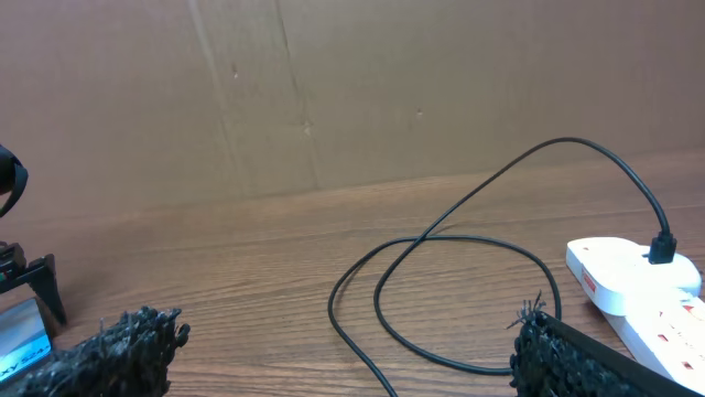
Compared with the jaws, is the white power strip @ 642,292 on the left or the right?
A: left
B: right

B: right

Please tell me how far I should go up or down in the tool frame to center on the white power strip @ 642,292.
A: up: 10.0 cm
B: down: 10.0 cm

B: down: 10.0 cm

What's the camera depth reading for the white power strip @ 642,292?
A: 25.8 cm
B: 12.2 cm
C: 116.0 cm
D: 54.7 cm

A: 25.8 cm

